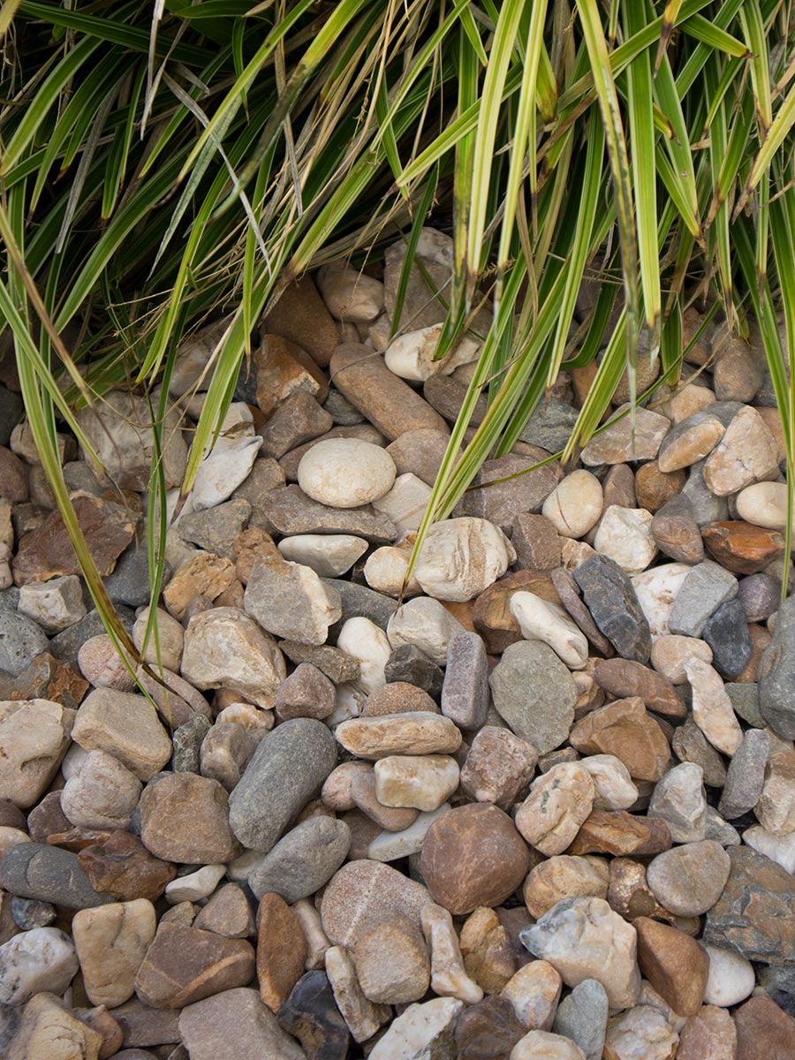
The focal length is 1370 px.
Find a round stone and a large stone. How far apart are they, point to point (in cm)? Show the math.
Round stone: pixel (473, 858), depth ~ 46.1 cm
Large stone: pixel (281, 781), depth ~ 48.1 cm
Gap in the image plane ~ 7.0 cm
Depth gap = 48.1 - 46.1 = 2.0 cm
Total distance = sqrt(gap in the image plane**2 + depth gap**2) = sqrt(7.0**2 + 2.0**2) = 7.3 cm
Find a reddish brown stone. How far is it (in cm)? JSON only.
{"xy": [58, 546], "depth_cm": 56.4}
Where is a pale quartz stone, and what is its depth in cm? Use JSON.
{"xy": [399, 735], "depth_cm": 48.1}
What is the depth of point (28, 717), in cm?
51.0
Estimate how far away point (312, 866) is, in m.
0.47
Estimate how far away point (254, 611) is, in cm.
53.7
